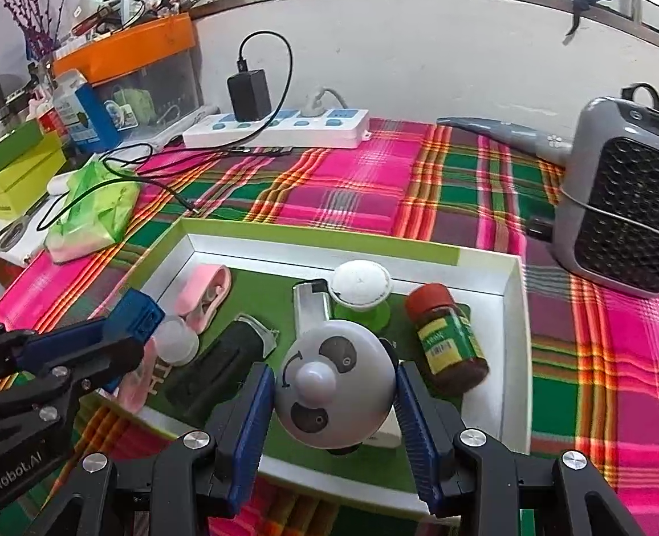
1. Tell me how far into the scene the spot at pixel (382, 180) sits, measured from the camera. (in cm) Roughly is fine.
33 cm
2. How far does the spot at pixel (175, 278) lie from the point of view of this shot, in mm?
254 mm
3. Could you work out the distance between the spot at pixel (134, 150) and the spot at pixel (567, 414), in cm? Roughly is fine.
67 cm
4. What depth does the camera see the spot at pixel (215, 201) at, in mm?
336 mm
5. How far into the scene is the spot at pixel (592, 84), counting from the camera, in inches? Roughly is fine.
15 in
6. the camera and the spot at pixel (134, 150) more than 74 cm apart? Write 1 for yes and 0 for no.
0
